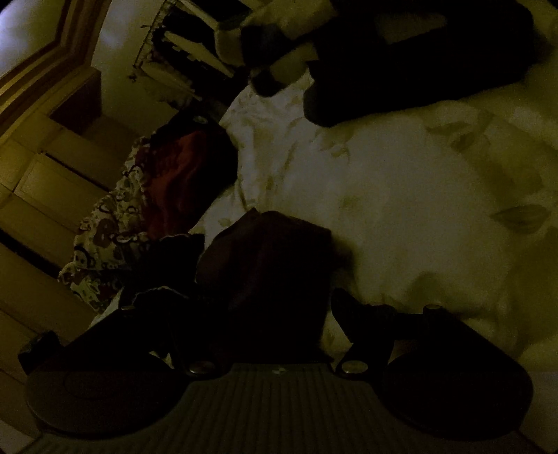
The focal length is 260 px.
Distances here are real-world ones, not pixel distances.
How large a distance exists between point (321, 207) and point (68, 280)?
714 millimetres

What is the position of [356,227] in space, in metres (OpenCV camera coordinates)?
(0.049, -0.001, 0.159)

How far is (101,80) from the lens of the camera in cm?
209.8

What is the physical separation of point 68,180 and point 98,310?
165.3cm

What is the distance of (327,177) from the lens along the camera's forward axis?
20.7cm

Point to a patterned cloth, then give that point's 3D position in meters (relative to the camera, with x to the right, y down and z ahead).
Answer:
(108,224), at (-0.450, -0.011, 0.588)

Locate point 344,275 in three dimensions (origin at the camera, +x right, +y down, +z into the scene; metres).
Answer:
(0.040, 0.028, 0.153)

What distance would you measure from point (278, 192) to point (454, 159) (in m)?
0.191

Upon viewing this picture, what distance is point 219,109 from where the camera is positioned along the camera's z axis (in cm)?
194.2

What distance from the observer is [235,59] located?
0.196 metres

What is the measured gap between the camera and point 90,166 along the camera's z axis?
1.730 metres

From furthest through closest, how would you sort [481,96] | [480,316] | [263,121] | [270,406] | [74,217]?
[74,217] > [263,121] > [481,96] > [480,316] > [270,406]

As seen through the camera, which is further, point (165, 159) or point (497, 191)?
point (165, 159)

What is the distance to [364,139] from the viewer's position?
0.187 metres

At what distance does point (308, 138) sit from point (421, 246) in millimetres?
193

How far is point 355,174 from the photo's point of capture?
0.180 m

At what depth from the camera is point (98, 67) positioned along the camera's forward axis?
76.64 inches

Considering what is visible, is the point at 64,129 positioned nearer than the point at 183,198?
No
